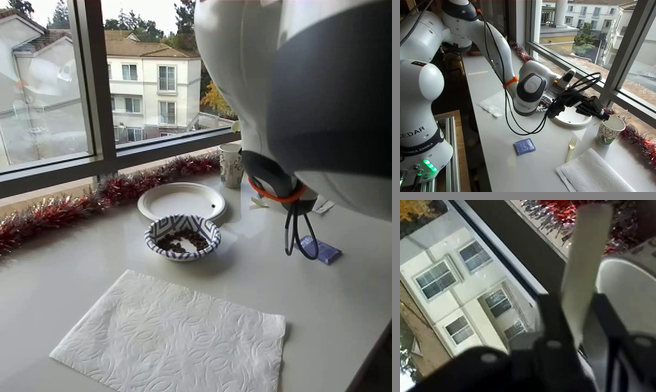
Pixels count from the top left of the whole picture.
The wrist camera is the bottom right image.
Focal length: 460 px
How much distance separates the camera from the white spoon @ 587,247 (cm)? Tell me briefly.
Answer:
Around 15.3 centimeters.
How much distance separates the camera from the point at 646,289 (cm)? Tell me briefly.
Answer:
Around 24.8 centimeters.
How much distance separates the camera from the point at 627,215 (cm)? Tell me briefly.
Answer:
Around 38.9 centimeters.
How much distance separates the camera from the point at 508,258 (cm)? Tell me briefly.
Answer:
Around 64.8 centimeters.
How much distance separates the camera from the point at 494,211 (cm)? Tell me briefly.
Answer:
Around 66.8 centimeters.
